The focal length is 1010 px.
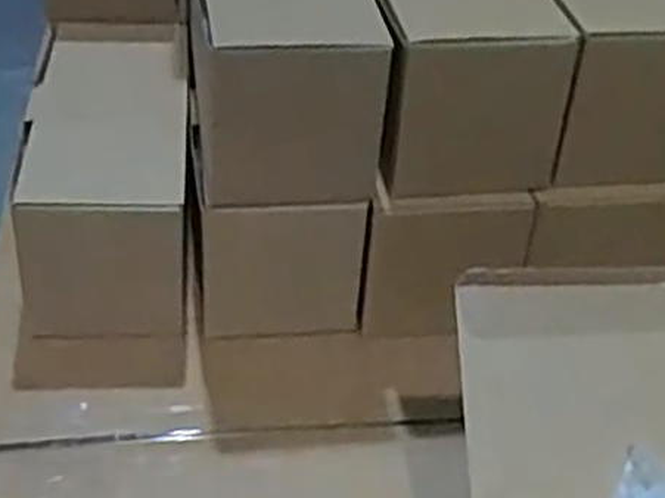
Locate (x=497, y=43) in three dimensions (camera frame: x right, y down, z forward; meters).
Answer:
(0.084, -0.105, 0.512)

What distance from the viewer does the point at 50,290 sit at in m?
0.569

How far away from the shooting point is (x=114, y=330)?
590 millimetres

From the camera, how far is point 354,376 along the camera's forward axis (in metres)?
0.618

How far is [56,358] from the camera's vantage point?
59.8 centimetres

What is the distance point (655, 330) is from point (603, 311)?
0.077ft

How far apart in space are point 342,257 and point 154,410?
0.133 meters

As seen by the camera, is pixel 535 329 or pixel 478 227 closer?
pixel 535 329

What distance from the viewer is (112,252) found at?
1.819 feet

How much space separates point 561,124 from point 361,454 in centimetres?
20.6

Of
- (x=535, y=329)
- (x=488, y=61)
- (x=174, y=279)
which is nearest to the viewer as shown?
(x=535, y=329)

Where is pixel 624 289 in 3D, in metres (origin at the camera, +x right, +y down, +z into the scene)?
(0.121, 0.017, 0.421)

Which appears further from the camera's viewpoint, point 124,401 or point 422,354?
point 422,354

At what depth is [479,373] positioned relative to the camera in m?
0.417

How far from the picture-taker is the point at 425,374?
0.621 metres

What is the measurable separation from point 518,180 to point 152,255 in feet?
0.680

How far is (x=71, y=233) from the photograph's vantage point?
54.6 cm

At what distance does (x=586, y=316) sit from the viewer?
416mm

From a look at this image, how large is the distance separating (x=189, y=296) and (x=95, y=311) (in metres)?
0.055

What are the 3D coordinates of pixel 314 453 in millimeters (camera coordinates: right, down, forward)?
(-9, 105, 528)

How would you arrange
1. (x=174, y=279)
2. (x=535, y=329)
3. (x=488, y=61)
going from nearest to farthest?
(x=535, y=329) < (x=488, y=61) < (x=174, y=279)

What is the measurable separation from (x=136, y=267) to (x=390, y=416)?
163 millimetres
